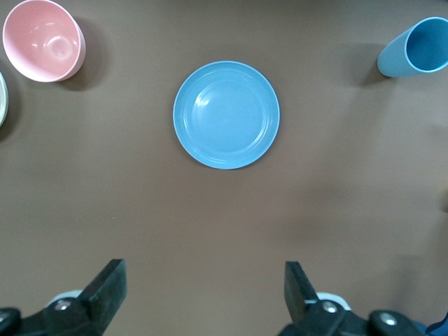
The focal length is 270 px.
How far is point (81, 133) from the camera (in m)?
0.54
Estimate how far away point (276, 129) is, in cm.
51.5
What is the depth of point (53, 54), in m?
0.51
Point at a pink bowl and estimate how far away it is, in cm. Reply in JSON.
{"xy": [44, 43], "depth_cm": 50.6}
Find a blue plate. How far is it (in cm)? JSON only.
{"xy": [226, 115], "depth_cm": 52.5}
